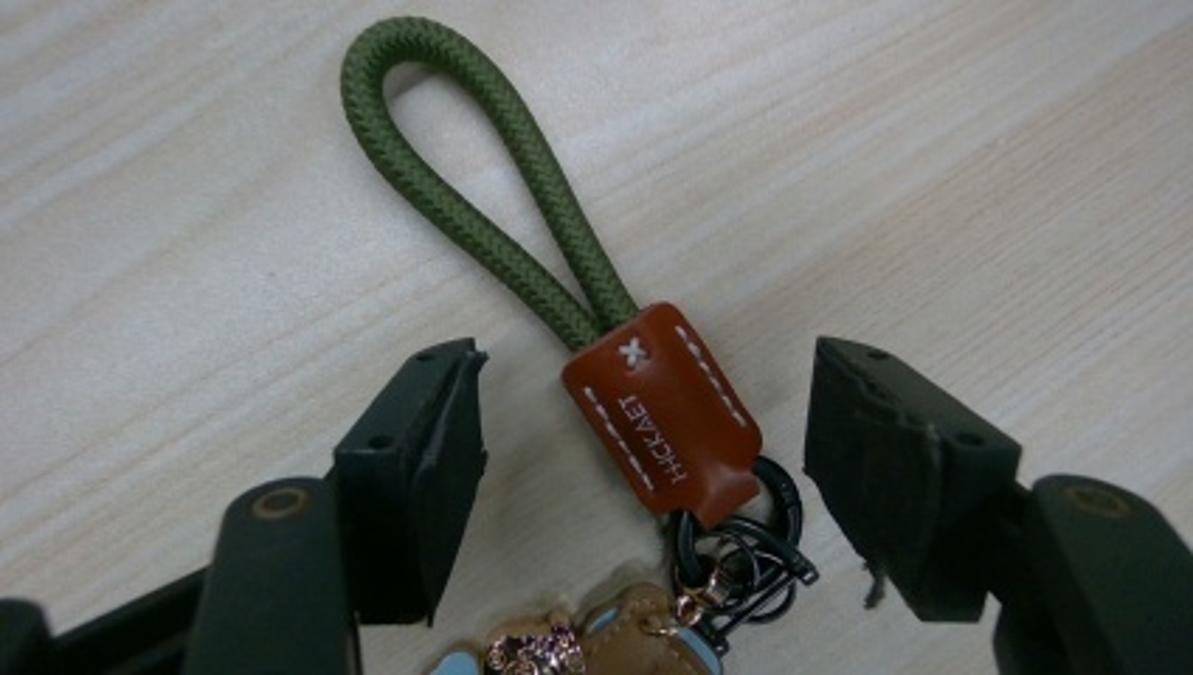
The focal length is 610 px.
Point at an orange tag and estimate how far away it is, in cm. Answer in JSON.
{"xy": [642, 381], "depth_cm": 10.3}
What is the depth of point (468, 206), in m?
0.10
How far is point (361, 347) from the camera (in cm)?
10.8
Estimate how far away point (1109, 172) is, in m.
0.13
